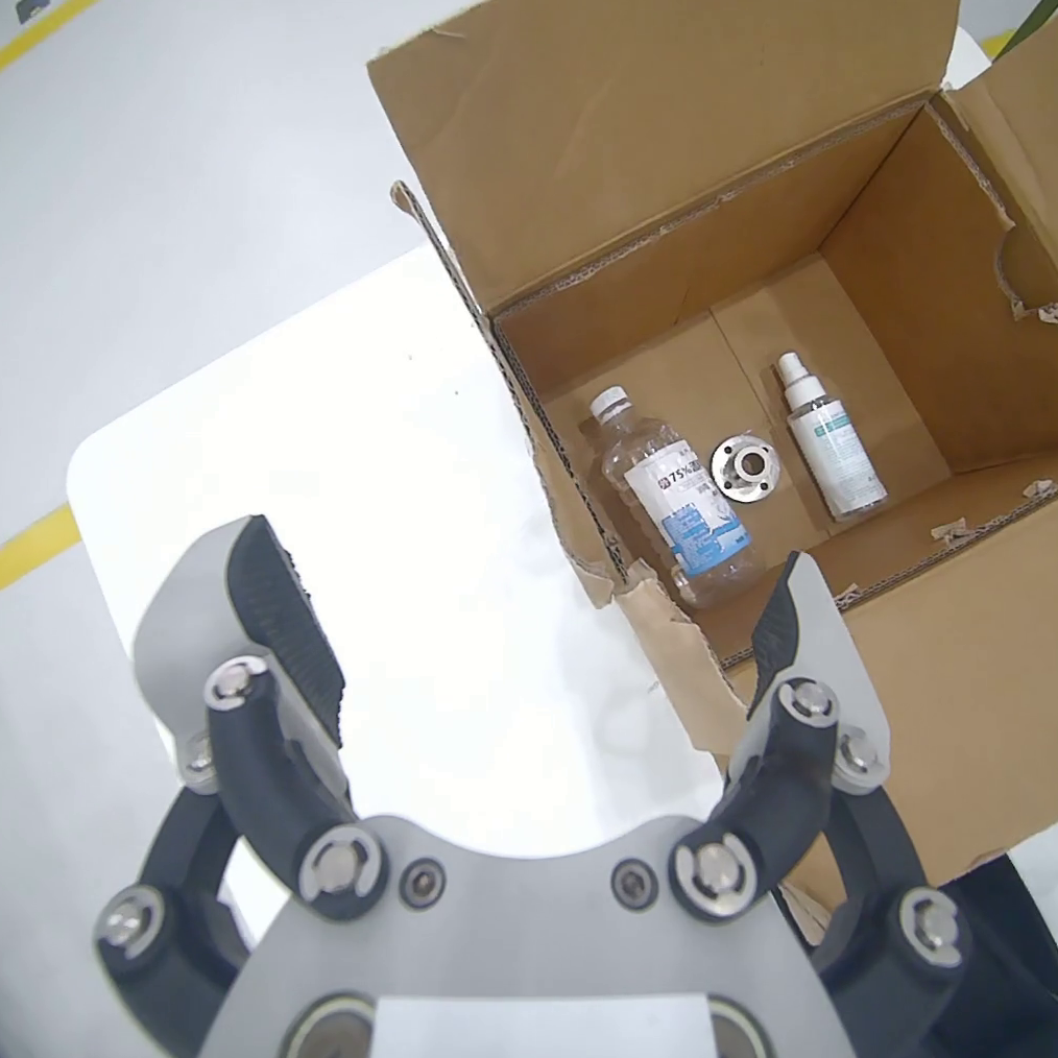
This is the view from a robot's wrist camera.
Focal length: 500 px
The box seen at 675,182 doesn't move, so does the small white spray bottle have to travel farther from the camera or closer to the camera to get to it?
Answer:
Closer.
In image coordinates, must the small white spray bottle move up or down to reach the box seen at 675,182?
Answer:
Up.
